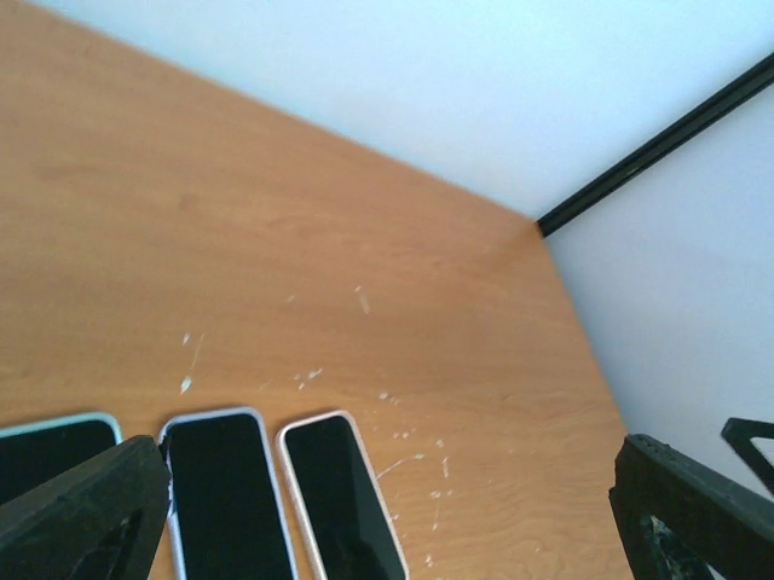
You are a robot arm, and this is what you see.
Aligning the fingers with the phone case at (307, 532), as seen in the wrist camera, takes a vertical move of 23.9cm down.
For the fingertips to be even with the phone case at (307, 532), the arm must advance 17.1cm.
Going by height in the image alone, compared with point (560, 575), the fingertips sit higher.
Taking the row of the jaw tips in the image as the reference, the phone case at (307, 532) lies below it.
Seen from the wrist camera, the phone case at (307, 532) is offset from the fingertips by 6.0cm to the left.
